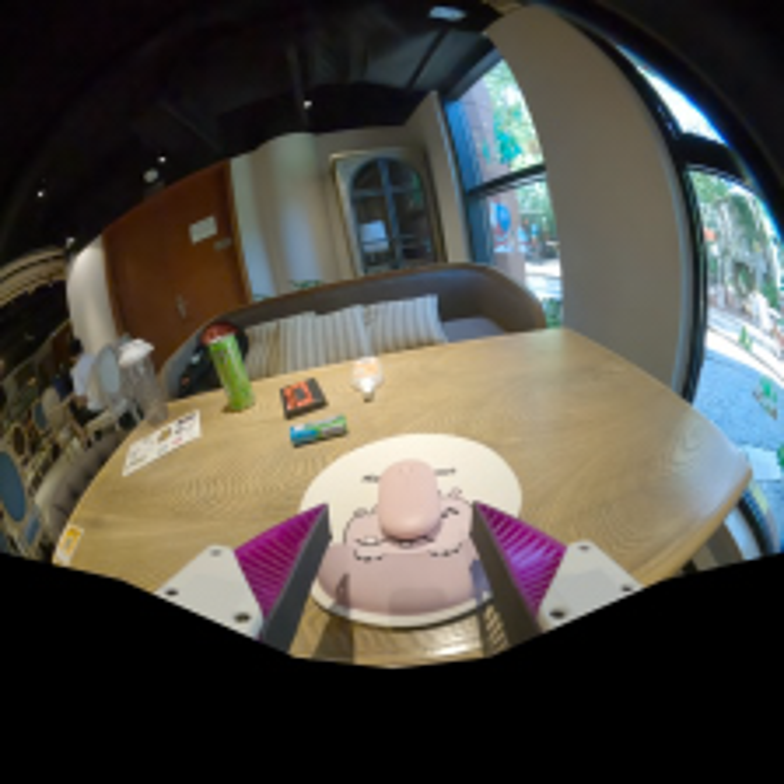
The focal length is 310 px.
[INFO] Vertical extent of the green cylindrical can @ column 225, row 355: 14.4 cm.
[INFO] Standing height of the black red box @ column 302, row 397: 1.7 cm.
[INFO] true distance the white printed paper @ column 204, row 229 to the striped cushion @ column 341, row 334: 252.7 cm.
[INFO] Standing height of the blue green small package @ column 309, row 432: 2.3 cm.
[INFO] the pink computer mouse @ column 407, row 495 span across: 5.4 cm.
